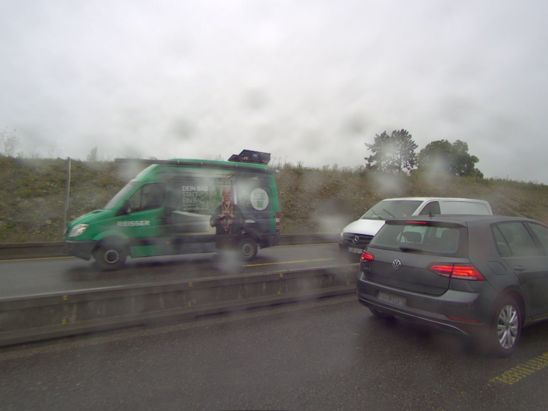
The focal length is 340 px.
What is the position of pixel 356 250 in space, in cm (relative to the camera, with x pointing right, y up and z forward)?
(94, -50, 392)

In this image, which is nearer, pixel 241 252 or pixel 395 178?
pixel 241 252

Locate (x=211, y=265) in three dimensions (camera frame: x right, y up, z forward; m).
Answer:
(-1.69, -1.55, 8.97)

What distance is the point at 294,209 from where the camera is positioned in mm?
10685

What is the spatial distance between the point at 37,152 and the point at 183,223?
1879cm

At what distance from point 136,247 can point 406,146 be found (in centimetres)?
6400

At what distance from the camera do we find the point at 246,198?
9.80m

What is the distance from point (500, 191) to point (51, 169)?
169ft

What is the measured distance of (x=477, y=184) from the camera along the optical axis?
47.9 m

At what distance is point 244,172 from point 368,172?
3104 cm

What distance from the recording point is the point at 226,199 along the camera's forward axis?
9458 mm

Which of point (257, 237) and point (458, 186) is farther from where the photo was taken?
point (458, 186)

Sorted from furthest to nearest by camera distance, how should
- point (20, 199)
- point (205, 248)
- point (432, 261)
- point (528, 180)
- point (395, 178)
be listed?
point (528, 180) → point (395, 178) → point (20, 199) → point (205, 248) → point (432, 261)

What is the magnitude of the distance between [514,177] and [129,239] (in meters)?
62.8

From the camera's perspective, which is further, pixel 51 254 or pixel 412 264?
pixel 51 254

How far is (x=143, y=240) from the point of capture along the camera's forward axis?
8256mm

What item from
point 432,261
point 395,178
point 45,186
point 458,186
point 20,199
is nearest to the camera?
point 432,261

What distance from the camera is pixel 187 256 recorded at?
28.9 ft

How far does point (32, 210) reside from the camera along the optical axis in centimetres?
1613

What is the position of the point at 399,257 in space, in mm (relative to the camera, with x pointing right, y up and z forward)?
(1305, -517, 3592)

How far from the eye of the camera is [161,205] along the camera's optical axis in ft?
27.9

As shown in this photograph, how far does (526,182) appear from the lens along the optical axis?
5513 centimetres

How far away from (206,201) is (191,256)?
1.47 meters
